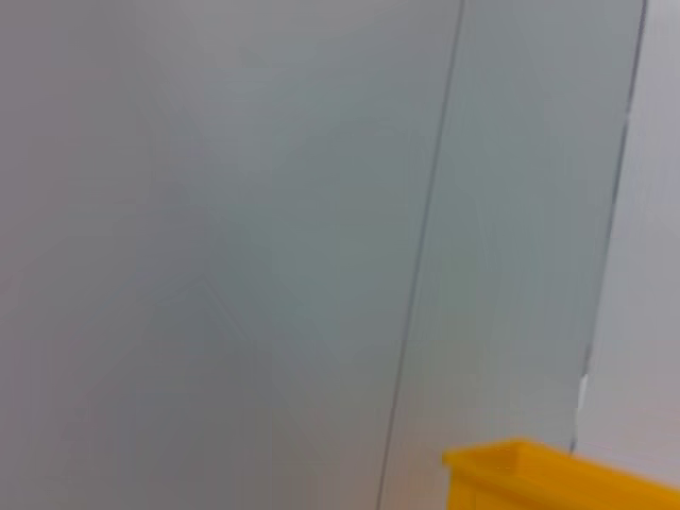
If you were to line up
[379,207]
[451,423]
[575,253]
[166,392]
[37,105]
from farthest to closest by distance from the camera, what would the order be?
[575,253] → [451,423] → [379,207] → [166,392] → [37,105]

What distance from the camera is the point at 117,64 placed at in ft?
1.259

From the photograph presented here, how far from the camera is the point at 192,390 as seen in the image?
0.448 meters

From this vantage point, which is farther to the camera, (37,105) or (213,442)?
(213,442)

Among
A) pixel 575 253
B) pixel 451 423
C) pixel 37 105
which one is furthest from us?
pixel 575 253

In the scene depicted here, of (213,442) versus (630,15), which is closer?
(213,442)

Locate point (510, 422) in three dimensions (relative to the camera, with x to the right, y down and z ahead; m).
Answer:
(0.208, 0.193, 0.764)

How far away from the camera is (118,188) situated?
394 mm

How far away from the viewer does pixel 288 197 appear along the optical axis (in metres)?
0.486

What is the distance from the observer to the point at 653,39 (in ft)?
2.872

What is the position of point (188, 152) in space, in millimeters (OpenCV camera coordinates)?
(-94, -69, 423)

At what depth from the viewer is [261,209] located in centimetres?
47.0

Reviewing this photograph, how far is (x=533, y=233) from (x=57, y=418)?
0.552m

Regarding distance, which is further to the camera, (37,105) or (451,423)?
(451,423)

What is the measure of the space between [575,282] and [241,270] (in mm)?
537

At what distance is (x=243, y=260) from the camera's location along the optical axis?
0.465 metres

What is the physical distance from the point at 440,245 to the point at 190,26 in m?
0.318

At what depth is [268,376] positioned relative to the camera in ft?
1.618

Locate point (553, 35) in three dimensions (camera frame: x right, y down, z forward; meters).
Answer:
(0.243, -0.246, 0.721)

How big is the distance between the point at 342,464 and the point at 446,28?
399mm

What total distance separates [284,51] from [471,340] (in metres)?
0.367

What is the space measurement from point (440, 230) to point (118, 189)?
0.327m

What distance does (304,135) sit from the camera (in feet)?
1.604
